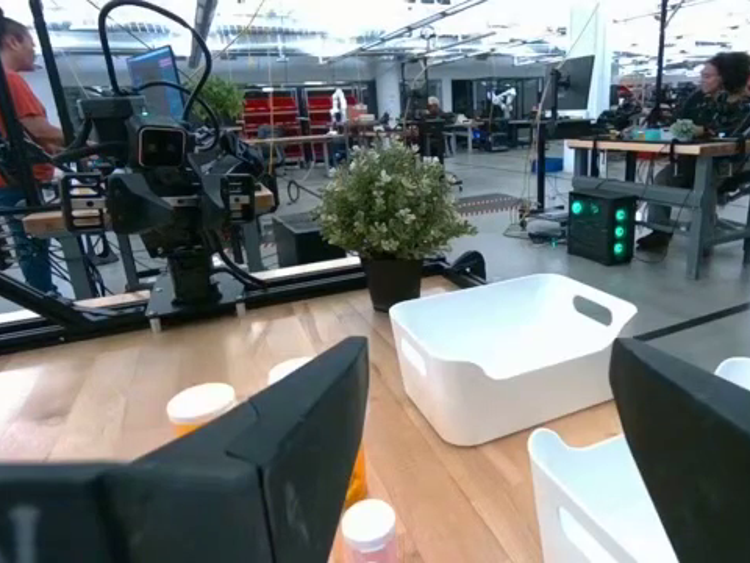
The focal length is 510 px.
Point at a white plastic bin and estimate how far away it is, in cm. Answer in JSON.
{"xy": [502, 351], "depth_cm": 53.1}
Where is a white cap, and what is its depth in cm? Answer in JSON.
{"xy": [367, 521], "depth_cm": 24.4}
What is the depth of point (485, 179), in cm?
437.9
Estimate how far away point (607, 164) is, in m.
3.738
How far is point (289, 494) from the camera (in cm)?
6.9
